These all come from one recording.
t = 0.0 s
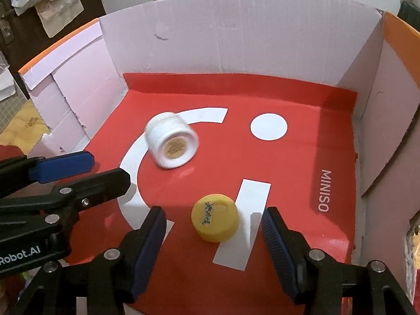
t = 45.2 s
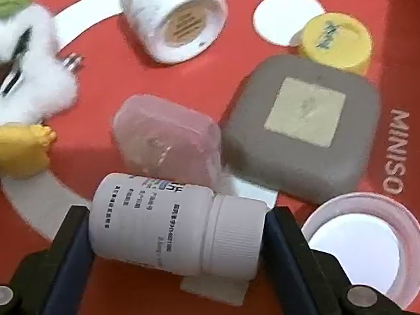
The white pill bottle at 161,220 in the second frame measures 2.5 cm across.
